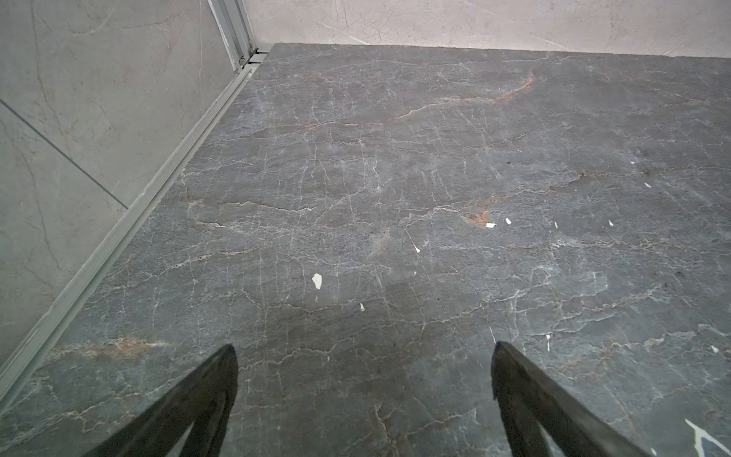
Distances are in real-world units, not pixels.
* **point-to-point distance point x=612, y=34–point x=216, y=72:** 54 centimeters
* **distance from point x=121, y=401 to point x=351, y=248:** 15 centimeters
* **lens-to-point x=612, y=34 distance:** 34 centimeters
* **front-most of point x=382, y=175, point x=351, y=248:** point x=351, y=248
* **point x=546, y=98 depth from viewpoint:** 28 centimeters
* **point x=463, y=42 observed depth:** 36 centimeters
